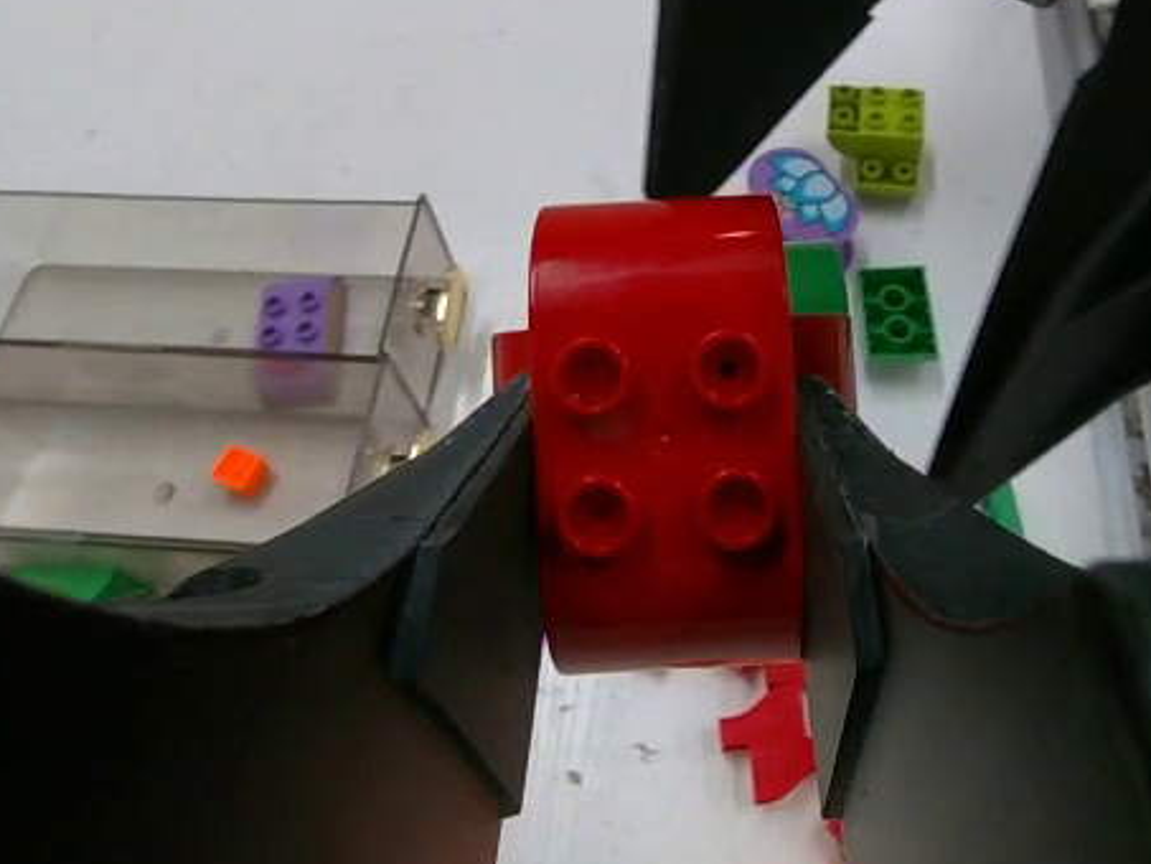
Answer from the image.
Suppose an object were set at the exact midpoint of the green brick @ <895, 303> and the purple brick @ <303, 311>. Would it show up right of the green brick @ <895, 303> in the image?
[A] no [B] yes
A
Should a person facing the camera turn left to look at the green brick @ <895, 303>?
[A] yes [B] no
A
